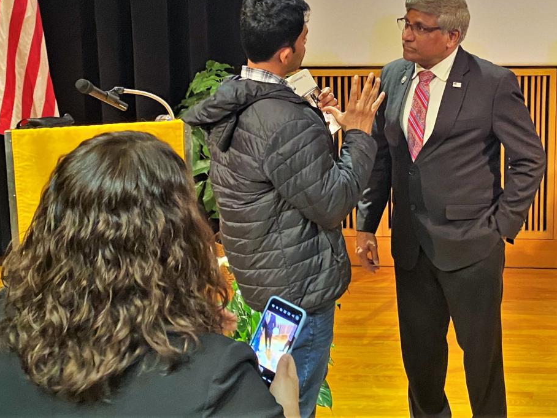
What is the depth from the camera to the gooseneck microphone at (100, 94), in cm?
194.8
